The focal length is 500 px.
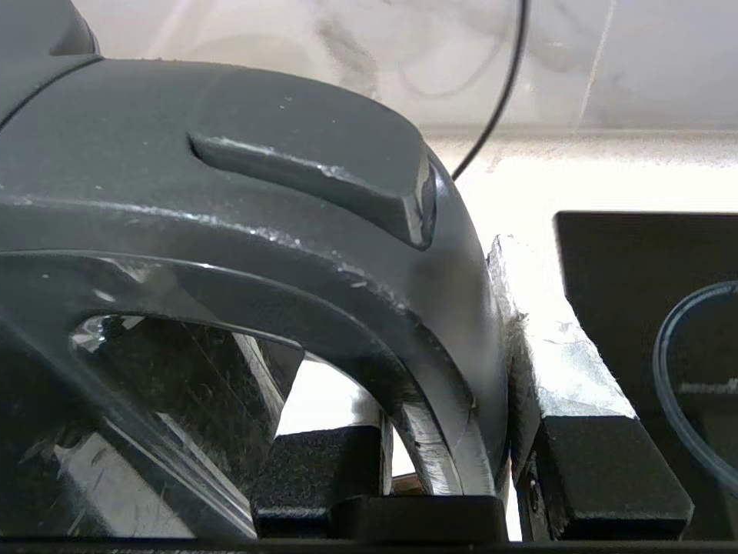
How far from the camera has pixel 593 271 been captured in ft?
1.446

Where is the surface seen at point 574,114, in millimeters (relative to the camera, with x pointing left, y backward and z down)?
(-194, -461, -153)

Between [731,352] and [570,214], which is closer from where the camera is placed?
[731,352]

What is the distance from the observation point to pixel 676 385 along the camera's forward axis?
0.369 meters

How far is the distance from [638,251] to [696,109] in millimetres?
142

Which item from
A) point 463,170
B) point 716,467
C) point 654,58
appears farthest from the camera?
point 463,170

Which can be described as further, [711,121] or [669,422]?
[711,121]

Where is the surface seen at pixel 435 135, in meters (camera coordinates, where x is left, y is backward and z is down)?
(-0.067, -0.495, -0.140)

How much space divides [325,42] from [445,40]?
10.1cm

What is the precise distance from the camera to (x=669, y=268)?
1.421 feet

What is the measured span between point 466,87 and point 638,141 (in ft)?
0.603

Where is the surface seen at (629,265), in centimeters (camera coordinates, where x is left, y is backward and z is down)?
(-23.8, -44.1, -1.1)

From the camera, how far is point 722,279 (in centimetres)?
42.0

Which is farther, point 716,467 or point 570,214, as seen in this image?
point 570,214

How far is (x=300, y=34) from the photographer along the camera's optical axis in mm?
423

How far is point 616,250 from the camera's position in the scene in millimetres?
452

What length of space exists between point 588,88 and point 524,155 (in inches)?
3.41

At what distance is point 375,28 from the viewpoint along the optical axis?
41.4 cm

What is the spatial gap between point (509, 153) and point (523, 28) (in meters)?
0.127

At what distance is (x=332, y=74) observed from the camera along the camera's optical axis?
0.451 meters

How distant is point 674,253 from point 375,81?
0.315 metres

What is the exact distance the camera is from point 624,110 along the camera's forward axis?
1.482ft

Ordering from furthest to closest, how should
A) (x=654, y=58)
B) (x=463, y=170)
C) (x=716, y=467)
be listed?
(x=463, y=170) → (x=654, y=58) → (x=716, y=467)
